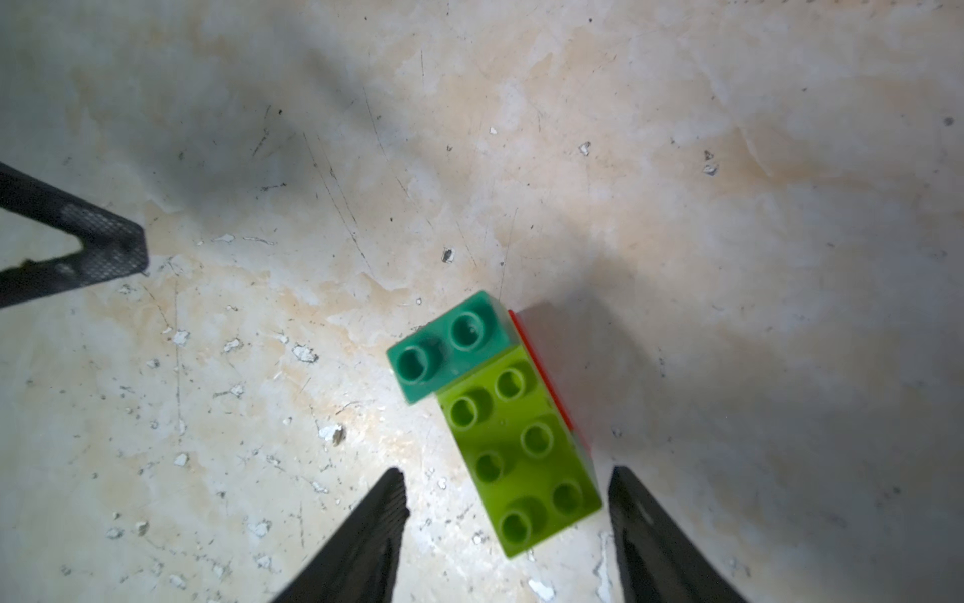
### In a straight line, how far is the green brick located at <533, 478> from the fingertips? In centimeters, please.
1.1 centimeters.

